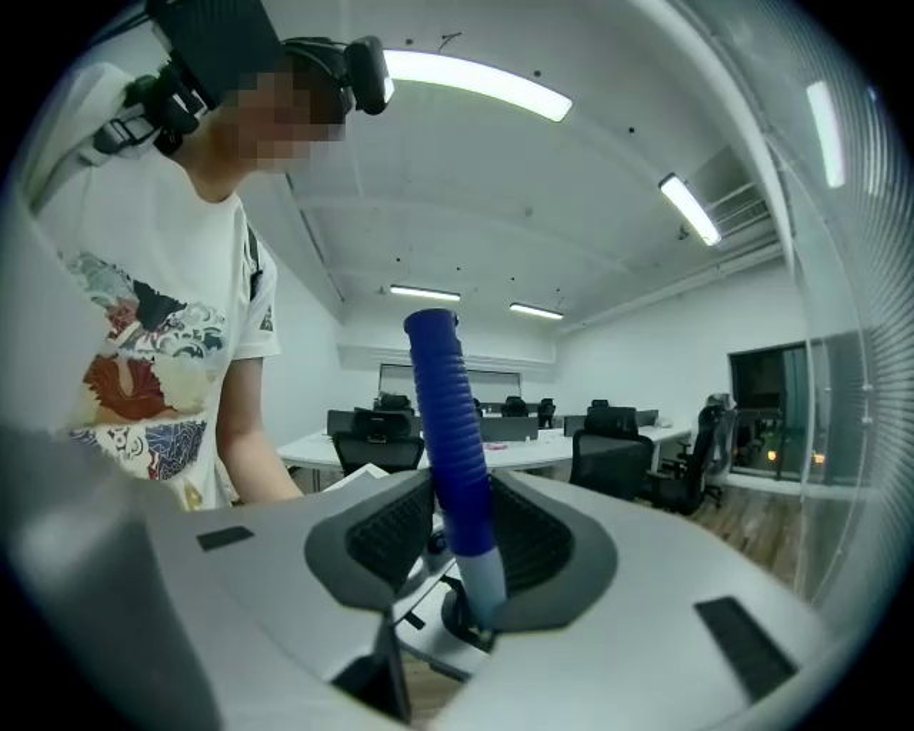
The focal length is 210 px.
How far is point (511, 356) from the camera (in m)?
5.367
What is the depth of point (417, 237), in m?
3.176
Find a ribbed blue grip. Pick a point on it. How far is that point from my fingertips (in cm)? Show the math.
Where the fingertips would meet: pixel (448, 468), depth ≈ 10.7 cm
Ribbed blue grip: pixel (443, 384), depth ≈ 10.2 cm
Forward = object depth - fingertip depth = 10.2 - 10.7 = -0.5 cm
Right of the fingertips ≈ -0.2 cm
Down from the fingertips ≈ -4.5 cm
Total distance = √(forward² + right² + down²) = √((-0.5)² + (-0.2)² + (-4.5)²) = 4.5 cm
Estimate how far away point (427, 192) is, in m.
2.341
